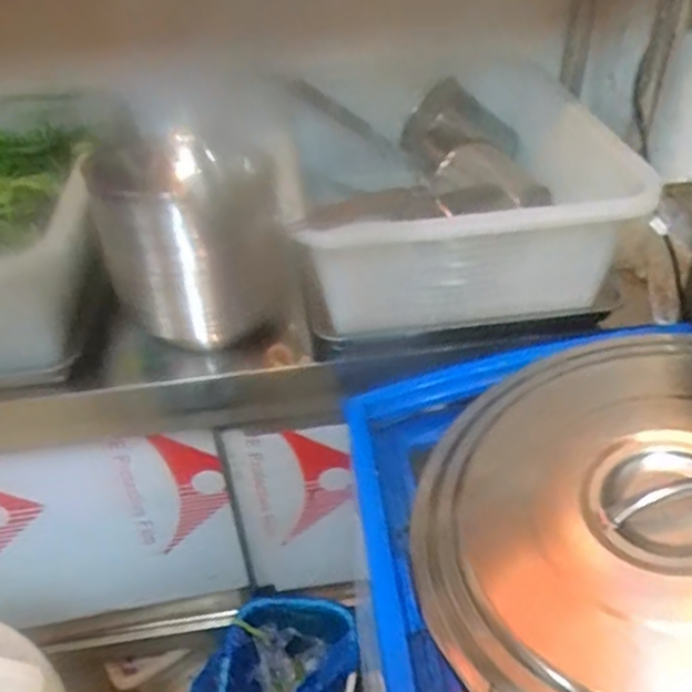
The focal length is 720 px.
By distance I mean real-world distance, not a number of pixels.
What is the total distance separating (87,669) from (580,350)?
3.394 feet

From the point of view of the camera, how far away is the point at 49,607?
47.31 inches

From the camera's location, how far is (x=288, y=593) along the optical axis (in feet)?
3.943

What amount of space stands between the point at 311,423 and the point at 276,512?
215 millimetres

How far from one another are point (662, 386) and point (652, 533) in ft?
0.626

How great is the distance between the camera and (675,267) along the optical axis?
2.978 ft

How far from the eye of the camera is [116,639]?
125.4cm

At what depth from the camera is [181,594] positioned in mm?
1206

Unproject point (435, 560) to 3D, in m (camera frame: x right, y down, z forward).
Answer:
(0.086, 0.206, 0.689)

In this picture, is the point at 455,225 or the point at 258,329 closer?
the point at 455,225

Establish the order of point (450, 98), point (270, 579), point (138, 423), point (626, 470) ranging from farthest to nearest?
point (270, 579) → point (450, 98) → point (138, 423) → point (626, 470)

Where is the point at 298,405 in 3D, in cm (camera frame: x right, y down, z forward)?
(-6.1, 7.7, 93.3)

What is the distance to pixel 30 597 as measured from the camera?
118.1 cm

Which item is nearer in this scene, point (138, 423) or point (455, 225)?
point (455, 225)

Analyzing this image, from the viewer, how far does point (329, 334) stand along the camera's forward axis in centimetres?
85.7

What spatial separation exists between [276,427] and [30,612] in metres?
0.605

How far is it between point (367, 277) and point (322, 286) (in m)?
0.052

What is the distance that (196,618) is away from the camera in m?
1.252

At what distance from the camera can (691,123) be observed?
37.41 inches

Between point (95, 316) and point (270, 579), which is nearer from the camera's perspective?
point (95, 316)

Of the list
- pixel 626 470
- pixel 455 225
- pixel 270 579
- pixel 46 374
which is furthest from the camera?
pixel 270 579

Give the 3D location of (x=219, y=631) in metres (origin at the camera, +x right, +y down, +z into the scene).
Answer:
(-0.223, 0.501, 1.256)

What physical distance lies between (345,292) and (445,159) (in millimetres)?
316
